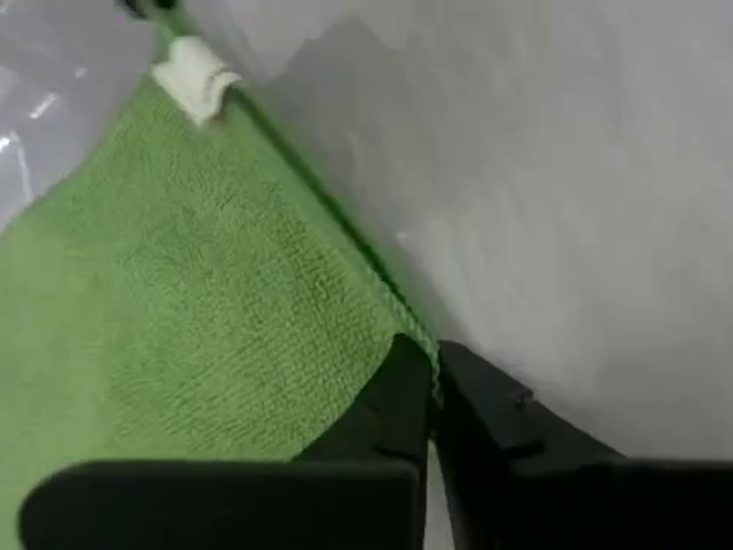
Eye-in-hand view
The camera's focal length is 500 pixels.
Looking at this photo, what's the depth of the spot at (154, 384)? I'd say 13 centimeters.
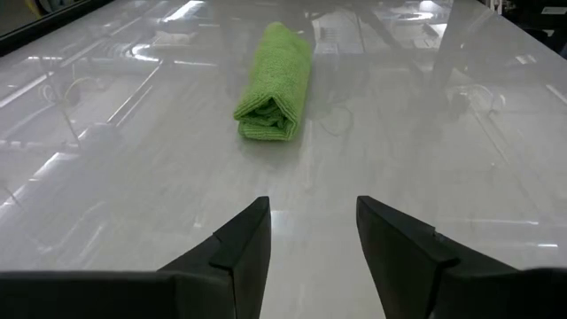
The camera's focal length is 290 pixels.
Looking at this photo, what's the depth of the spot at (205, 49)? I'd say 40 centimeters.
